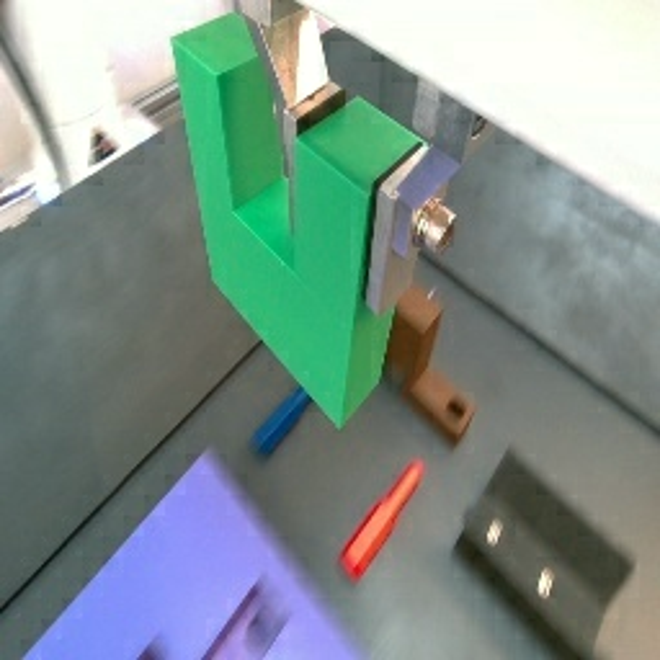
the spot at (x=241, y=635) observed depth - 12.5in
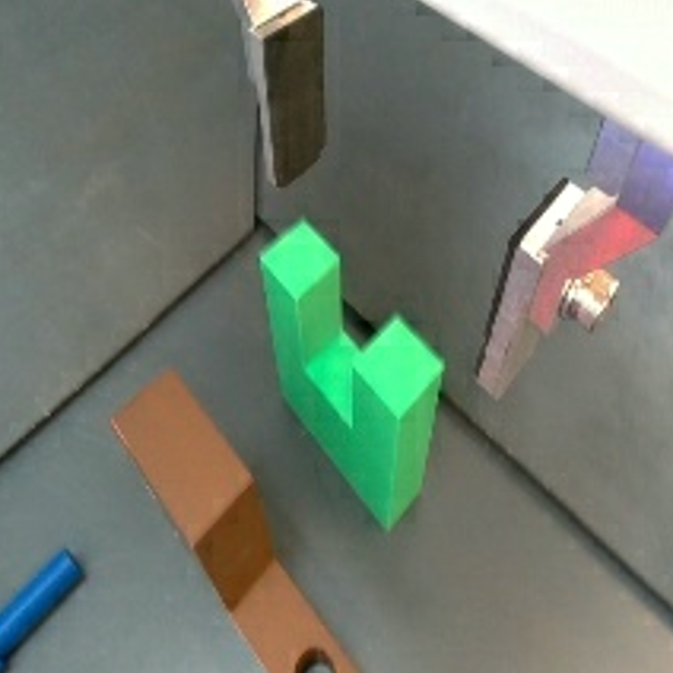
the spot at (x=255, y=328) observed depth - 14.4in
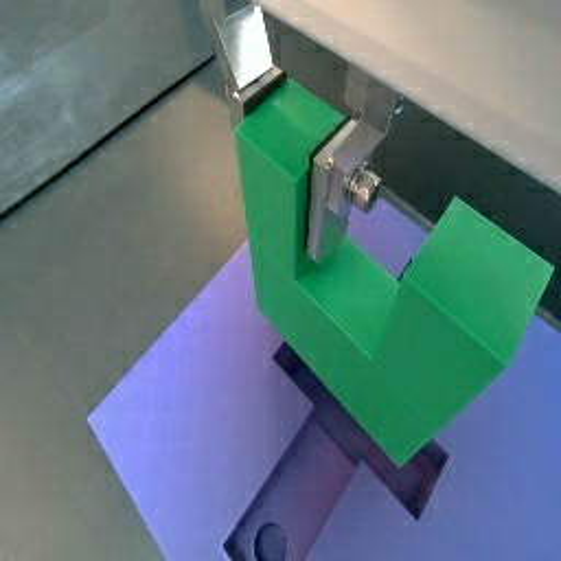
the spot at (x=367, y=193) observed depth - 4.3in
